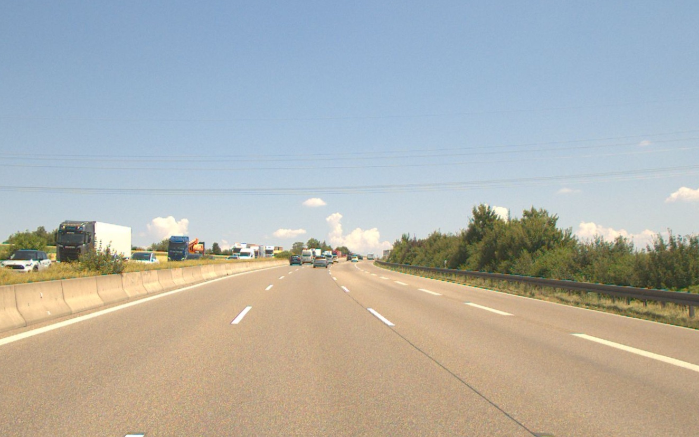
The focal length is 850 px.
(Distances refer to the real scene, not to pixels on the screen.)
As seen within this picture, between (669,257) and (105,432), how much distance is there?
97.2 feet

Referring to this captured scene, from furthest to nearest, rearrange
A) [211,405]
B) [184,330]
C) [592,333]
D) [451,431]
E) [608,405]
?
[592,333] > [184,330] > [608,405] > [211,405] > [451,431]

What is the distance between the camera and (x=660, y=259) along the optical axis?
108 ft

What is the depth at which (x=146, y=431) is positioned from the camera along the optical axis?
23.8 feet

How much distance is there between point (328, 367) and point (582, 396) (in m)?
3.61

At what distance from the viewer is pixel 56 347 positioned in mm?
13797

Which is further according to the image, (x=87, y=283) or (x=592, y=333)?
(x=87, y=283)

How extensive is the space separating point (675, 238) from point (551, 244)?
20403 millimetres

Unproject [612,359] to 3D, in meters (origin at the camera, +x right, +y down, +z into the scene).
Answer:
(4.23, 2.16, 13.87)

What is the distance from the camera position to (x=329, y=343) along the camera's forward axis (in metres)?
15.3

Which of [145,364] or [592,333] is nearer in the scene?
[145,364]

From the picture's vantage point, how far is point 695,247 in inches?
1319

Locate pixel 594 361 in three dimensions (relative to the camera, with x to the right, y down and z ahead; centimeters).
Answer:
(382, 213, 1344)

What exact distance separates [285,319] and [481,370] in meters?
9.32

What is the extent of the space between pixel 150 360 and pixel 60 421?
470 cm

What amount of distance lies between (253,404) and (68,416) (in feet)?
6.21

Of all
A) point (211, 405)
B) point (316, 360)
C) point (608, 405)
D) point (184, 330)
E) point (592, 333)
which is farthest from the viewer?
point (592, 333)

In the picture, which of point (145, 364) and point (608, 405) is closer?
point (608, 405)

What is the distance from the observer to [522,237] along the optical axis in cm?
5476

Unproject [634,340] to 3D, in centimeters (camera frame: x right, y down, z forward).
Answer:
(572, 234, 1736)

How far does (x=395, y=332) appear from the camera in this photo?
710 inches

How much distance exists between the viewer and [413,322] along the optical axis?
20.7m

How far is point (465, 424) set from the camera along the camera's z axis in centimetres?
811
